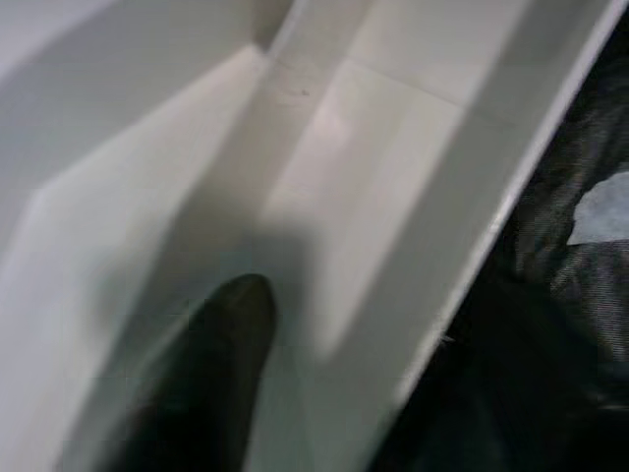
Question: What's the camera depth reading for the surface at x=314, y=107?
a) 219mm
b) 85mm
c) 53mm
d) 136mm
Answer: d) 136mm

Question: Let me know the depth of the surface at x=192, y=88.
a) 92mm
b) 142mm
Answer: b) 142mm

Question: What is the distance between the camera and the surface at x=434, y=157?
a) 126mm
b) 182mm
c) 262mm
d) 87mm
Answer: a) 126mm

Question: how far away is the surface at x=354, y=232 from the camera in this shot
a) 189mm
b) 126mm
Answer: b) 126mm

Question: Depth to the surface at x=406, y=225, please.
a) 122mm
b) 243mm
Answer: a) 122mm

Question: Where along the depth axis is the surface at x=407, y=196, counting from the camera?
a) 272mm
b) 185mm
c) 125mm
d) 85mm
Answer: c) 125mm

